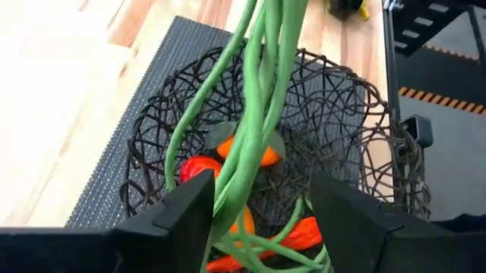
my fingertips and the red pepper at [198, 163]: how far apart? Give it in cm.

Something like 18.3 cm.

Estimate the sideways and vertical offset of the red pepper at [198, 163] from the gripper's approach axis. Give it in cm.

Go 6.3 cm left and 6.7 cm down.

